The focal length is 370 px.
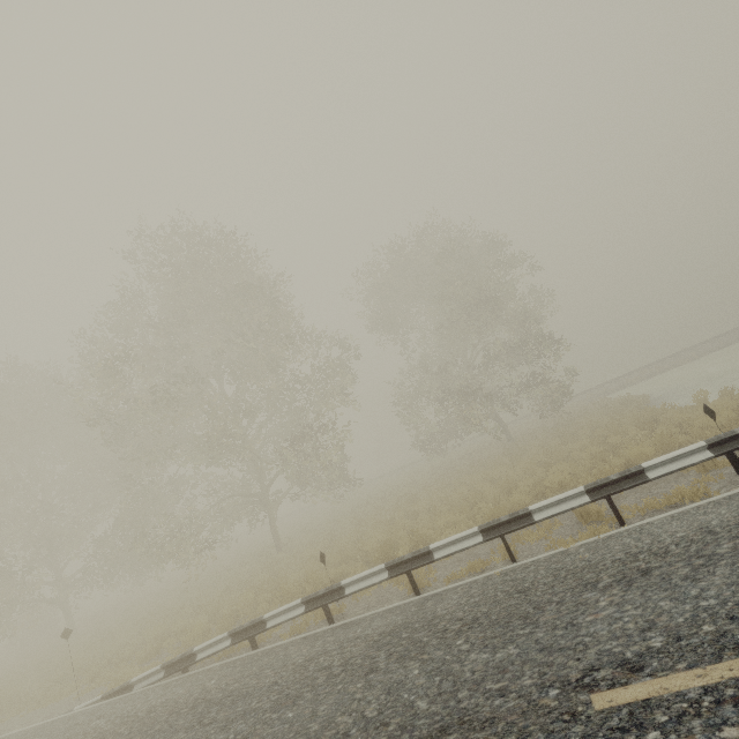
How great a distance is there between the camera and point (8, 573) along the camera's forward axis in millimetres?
18453

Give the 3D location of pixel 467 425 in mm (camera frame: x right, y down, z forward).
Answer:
(6626, 3803, 25094)

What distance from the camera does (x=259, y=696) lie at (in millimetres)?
5609

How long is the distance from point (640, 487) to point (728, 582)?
4857 millimetres

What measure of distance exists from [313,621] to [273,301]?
13501 millimetres

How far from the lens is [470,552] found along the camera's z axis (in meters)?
8.61

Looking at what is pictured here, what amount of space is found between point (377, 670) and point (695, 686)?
3571 mm

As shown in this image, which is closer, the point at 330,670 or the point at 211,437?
the point at 330,670

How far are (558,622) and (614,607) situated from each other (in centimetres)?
64

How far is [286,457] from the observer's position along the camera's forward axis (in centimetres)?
1894

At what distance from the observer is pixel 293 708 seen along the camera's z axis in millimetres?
4891

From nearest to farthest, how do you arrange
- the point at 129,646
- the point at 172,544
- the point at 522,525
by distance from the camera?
the point at 522,525
the point at 129,646
the point at 172,544

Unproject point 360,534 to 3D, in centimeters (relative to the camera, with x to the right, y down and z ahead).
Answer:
(-39, 732, 1644)

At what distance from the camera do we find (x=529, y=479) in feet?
37.7

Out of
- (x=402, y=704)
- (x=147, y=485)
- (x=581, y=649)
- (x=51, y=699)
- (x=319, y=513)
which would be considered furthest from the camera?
(x=319, y=513)

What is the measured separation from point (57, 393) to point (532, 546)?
26921 mm

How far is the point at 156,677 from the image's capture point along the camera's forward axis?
28.2 feet

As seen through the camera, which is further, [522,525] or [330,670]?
[522,525]

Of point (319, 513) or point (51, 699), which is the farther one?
point (319, 513)

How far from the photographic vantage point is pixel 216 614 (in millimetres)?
12773

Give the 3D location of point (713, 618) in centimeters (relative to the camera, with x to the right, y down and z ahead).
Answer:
(319, 231, 344)

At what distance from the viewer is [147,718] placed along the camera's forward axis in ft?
21.5

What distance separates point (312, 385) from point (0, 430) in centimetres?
1698
